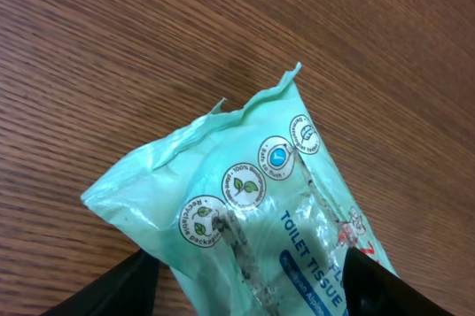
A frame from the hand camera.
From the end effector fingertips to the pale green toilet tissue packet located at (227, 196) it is 2.4 cm.
